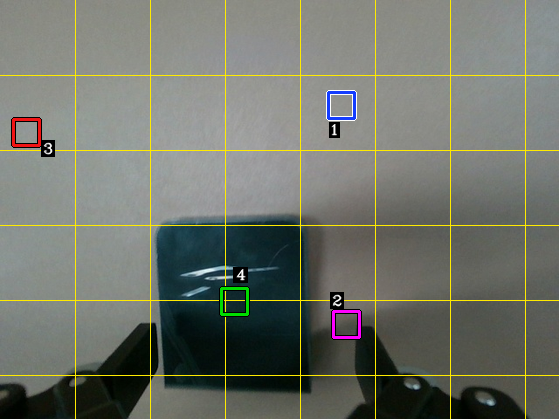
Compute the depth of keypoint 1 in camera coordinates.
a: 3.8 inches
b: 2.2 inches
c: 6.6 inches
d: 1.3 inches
c
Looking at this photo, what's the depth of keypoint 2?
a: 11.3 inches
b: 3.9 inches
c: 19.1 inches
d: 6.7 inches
d
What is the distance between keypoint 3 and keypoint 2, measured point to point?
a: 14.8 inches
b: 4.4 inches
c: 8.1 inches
c
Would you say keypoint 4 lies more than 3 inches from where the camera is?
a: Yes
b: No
a
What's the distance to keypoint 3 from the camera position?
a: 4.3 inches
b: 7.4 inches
b
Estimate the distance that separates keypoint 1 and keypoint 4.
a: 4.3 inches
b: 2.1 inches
a
